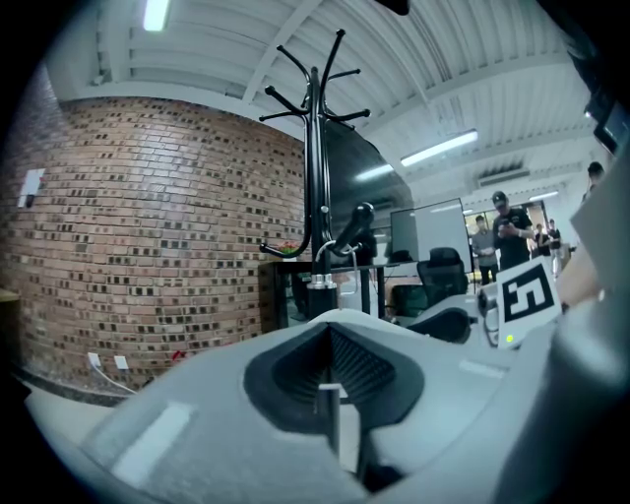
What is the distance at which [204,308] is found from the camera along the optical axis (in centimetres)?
70.1

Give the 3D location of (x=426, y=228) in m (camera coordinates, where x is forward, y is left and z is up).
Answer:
(1.471, -1.244, 0.246)

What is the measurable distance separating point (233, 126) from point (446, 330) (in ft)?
5.148

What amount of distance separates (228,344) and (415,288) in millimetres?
2014

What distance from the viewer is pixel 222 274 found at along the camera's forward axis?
799mm

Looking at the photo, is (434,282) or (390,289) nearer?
(434,282)

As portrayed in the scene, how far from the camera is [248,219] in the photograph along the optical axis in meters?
0.938

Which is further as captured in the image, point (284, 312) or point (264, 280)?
point (264, 280)

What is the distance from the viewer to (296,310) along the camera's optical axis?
28.08 inches

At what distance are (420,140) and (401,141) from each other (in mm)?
304

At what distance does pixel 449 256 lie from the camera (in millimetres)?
989

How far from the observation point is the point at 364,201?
0.538 meters

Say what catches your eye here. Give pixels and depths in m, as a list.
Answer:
- coat rack (315,148): 0.250 m

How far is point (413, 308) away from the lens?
1.654 metres

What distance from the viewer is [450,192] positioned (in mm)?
2624

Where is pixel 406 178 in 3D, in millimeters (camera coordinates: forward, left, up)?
(2508, -1729, 1421)

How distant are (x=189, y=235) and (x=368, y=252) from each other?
37.71 inches
